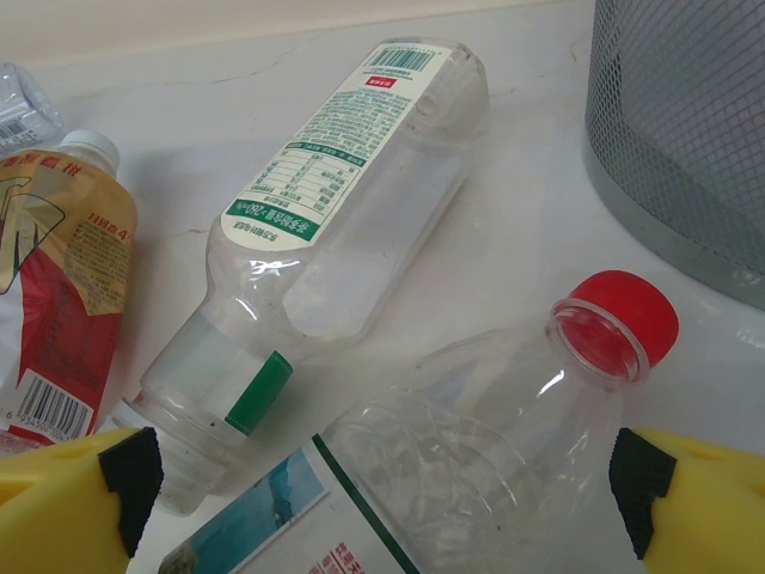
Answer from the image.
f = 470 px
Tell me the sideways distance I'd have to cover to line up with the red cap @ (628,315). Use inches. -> 2.7 right
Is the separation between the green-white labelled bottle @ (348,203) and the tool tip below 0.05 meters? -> nope
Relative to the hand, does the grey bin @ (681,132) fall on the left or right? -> right
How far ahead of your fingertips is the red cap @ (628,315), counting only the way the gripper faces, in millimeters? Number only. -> 46
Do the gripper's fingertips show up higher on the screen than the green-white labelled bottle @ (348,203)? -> nope
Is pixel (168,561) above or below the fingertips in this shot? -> below
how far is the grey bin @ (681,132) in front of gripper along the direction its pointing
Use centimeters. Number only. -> 10.3
